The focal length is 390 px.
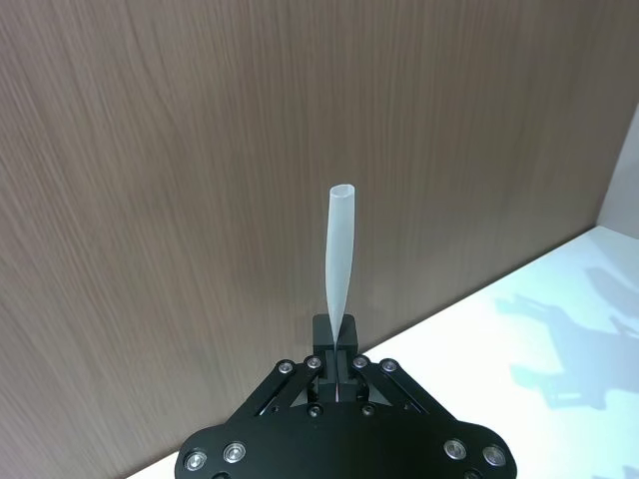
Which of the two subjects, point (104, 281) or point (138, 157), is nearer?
point (138, 157)

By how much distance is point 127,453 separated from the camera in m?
0.35

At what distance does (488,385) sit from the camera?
16.96 inches

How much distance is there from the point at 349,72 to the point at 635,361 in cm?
45.5

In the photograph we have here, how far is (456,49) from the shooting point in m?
0.35

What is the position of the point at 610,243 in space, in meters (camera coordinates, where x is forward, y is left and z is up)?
(0.647, -0.486, -0.004)

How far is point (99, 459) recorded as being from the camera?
1.115 ft

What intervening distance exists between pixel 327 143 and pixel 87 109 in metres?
0.17

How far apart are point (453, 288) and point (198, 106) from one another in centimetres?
41.3

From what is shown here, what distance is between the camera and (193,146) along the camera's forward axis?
0.27 m

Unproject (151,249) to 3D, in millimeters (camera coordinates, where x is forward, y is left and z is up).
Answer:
(285, 122, -6)

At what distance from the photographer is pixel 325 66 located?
0.30m

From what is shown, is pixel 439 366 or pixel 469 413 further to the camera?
pixel 439 366

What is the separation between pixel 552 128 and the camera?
19.35 inches

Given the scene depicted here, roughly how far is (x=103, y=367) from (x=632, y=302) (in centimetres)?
63.4

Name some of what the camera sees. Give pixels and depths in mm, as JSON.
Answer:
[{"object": "white straw", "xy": [339, 254], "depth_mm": 152}]

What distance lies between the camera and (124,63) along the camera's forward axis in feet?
0.75

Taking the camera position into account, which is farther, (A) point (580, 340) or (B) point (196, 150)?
(A) point (580, 340)
